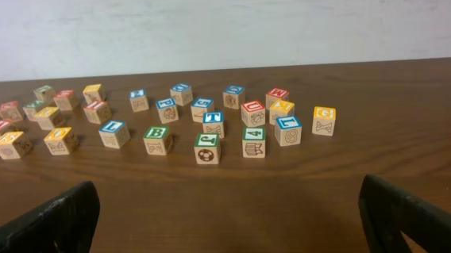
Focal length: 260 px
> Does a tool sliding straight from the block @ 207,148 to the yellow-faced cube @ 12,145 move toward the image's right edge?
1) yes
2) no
2
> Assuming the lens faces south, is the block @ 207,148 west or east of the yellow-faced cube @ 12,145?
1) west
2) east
1
